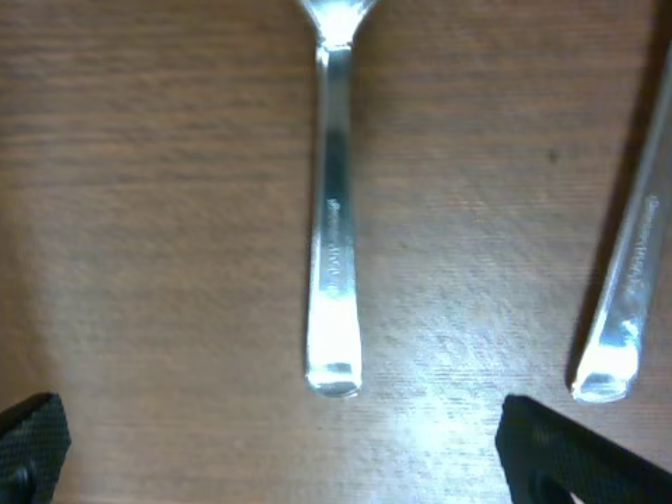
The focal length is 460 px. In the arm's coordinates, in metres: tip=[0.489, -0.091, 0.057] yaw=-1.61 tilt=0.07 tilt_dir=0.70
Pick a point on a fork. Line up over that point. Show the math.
Fork: pixel (612, 350)
Spot straight below the gripper: (286, 284)
Offset right in the picture ≈ 0.111 m
Offset up in the picture ≈ -0.021 m
Picture right, in the arm's axes = (cos(yaw), sin(yaw)) = (cos(-1.61), sin(-1.61)) = (-0.039, -0.999)
Picture up, in the arm's axes = (-sin(yaw), cos(yaw)) = (0.999, -0.039)
Move = offset right · picture right + offset up · picture up = 0.111 · (-0.039, -0.999) + (-0.021) · (0.999, -0.039) = (-0.025, -0.110) m
Target = tip + move = (0.489, -0.091) + (-0.025, -0.110) = (0.464, -0.201) m
Distance to move = √((-0.025)² + (-0.110)²) = 0.113 m
Already lined up (within 0.02 m)? 0.113 ≥ 0.02, so no
